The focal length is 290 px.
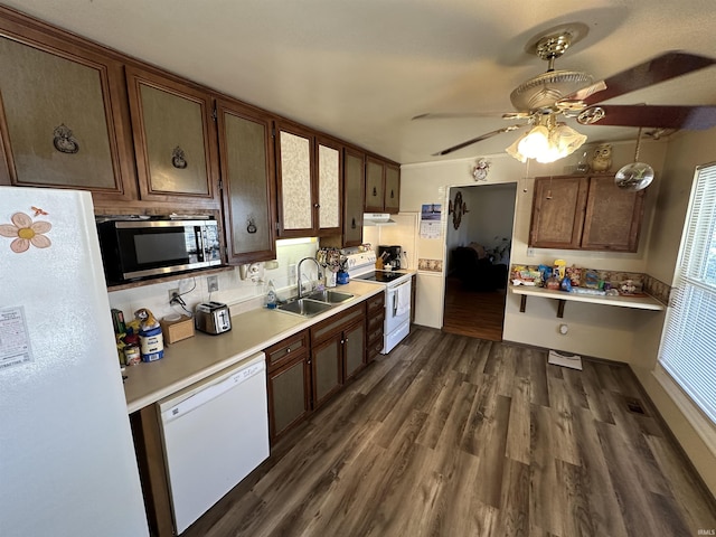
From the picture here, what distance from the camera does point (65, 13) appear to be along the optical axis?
106 cm

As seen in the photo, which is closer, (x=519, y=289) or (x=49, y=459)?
(x=49, y=459)

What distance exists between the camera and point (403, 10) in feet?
3.40

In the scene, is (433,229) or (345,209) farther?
(433,229)

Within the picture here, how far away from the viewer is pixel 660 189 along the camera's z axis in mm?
2701

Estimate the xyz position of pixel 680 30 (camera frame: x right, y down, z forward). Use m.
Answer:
(1.28, -0.94, 1.13)

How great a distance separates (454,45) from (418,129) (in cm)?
113

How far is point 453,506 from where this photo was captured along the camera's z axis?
163cm

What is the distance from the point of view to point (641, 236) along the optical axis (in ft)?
9.41

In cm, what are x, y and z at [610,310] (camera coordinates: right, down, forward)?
(272, 45, 308)

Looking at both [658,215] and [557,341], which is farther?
[557,341]

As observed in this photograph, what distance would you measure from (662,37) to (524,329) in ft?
9.91

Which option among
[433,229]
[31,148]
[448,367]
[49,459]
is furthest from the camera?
[433,229]

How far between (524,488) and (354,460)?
3.48 feet

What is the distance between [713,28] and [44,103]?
8.66ft

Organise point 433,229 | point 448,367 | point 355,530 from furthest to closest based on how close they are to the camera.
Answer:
point 433,229
point 448,367
point 355,530

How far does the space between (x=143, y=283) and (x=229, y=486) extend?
1240mm

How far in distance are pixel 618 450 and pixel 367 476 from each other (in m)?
1.79

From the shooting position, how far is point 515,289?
3172mm

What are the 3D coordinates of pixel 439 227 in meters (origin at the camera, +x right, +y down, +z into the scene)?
(1.10, -0.55, 3.87)

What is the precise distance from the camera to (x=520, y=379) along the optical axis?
288cm

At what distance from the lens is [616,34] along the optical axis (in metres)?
1.15

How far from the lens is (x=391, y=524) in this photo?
5.05ft
